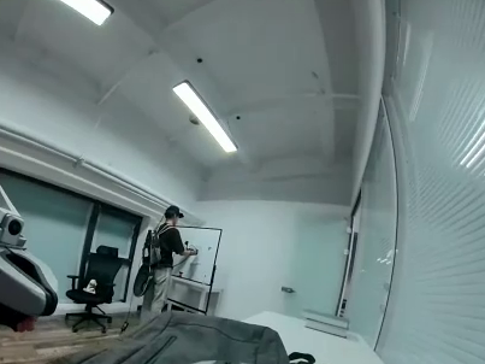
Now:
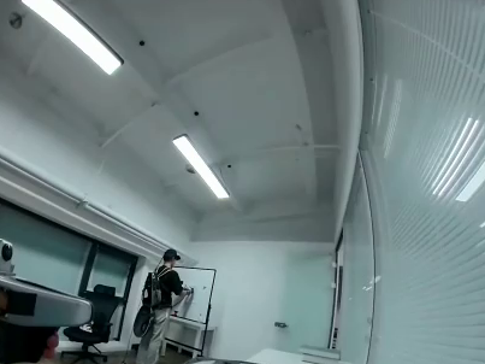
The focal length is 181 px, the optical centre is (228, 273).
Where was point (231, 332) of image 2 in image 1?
[237, 294]
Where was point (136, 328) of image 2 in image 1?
[136, 288]
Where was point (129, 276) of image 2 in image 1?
[134, 237]
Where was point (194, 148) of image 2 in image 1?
[197, 97]
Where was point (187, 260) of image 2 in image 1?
[193, 220]
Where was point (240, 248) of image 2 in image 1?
[248, 208]
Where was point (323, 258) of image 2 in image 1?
[337, 222]
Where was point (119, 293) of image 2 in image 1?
[123, 254]
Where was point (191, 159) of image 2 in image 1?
[195, 109]
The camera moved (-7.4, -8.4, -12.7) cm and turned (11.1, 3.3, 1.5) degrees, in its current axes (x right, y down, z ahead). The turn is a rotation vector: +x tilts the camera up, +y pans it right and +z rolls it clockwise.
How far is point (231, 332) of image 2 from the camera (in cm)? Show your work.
In image 1: (237, 294)
Lens distortion: small
With the camera's turn undone = (237, 294) rotated by (-11.1, -3.3, -1.5) degrees = (228, 331)
Disparity in x = 228 - 231 = -3 px, too small to triangulate
Depth ≈ 334.9 cm
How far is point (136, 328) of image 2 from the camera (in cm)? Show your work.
In image 1: (136, 288)
Lens distortion: too large to triangulate
Depth ≈ 230.0 cm
